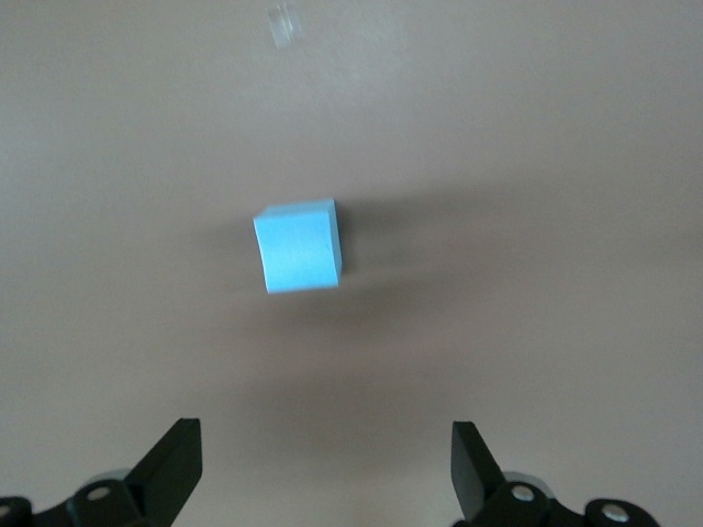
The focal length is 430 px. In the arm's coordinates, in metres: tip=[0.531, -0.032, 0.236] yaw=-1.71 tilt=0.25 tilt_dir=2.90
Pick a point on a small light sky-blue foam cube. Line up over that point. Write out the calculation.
Small light sky-blue foam cube: at (297, 233)
Spot straight below the gripper: (349, 246)
Error right in the picture ≈ -0.037 m
Error up in the picture ≈ 0.031 m
Picture right, in the arm's axes = (cos(yaw), sin(yaw)) = (cos(-1.71), sin(-1.71)) = (-0.139, -0.990)
Picture up, in the arm's axes = (-sin(yaw), cos(yaw)) = (0.990, -0.139)
Move = error right * picture right + error up * picture up = -0.037 * (-0.139, -0.990) + 0.031 * (0.990, -0.139) = (0.036, 0.032) m
Goal = tip + move = (0.531, -0.032) + (0.036, 0.032) = (0.567, 0.000) m
Length of the move = sqrt(0.036^2 + 0.032^2) = 0.048 m
Lined up before moving (within 0.02 m)? 0.048 >= 0.02, so no
